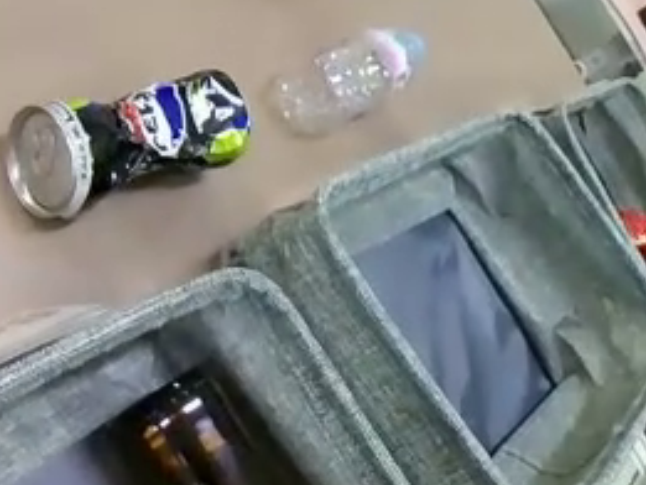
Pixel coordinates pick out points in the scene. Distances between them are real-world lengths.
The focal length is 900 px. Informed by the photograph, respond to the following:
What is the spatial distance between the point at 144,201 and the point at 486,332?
0.277 meters

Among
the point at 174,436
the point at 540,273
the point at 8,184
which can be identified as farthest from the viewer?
the point at 540,273

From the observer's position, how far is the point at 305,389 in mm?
401

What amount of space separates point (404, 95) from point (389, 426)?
0.366 m

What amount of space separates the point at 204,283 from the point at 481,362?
0.294 m

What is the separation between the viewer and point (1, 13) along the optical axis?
1.526 ft

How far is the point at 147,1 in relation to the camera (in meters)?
0.554

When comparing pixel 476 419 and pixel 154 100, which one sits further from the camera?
pixel 476 419

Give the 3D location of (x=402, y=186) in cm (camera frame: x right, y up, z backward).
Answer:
(5.4, 3.8, -61.3)

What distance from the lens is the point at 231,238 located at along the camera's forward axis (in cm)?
51.2

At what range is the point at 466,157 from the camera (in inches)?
26.09

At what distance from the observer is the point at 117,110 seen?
1.400ft

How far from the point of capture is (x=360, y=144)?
0.647 meters

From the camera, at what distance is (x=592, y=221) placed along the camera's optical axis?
2.103 ft

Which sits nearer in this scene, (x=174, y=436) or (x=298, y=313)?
(x=174, y=436)

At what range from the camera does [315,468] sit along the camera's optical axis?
1.327ft

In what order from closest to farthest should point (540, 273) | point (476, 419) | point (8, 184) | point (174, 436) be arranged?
point (174, 436), point (8, 184), point (476, 419), point (540, 273)

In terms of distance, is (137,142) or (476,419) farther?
(476,419)

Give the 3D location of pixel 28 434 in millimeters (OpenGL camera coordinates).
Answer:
(-126, -80, -361)

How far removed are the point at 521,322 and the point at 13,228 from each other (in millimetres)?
402

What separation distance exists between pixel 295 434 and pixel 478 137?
0.945 ft

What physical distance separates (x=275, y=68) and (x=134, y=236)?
0.205 m

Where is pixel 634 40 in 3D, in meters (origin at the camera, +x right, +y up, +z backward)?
(0.625, 0.412, -1.707)
